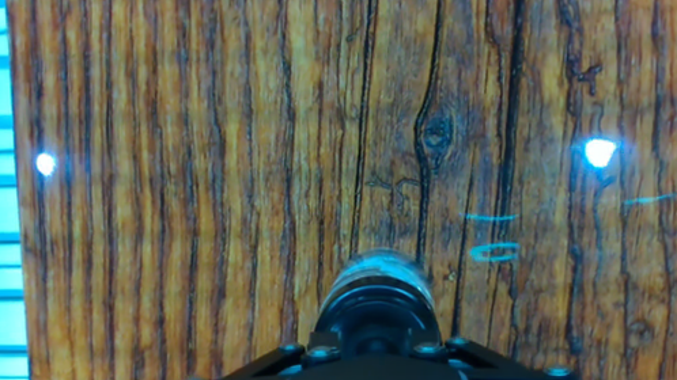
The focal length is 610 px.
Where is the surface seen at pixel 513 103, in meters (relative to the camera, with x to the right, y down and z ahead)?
(0.114, -0.056, 0.393)

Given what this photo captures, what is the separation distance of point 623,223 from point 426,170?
5.27 inches

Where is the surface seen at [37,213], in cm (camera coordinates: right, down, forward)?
(-20.5, 1.6, 43.6)

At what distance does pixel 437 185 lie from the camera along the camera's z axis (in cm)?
40.4

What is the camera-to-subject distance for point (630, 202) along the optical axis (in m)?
0.392

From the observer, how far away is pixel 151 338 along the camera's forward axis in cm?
43.7

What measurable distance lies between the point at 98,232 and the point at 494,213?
0.269 m

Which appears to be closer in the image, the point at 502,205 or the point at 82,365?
the point at 502,205

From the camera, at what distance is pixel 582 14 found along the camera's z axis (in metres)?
0.382

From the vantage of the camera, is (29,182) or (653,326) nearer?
(653,326)

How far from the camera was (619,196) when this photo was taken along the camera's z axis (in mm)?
392

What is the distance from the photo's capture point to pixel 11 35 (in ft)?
1.393

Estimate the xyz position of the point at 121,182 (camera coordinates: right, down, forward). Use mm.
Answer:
(-146, -5, 427)

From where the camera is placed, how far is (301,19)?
0.402 m

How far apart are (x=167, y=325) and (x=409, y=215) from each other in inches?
7.23

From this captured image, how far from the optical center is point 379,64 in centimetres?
40.0

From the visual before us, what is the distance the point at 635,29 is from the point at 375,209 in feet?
0.666

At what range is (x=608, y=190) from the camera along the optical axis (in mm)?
392

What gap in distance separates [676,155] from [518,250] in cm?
11.8

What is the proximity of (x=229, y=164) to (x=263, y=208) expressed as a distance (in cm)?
3.7
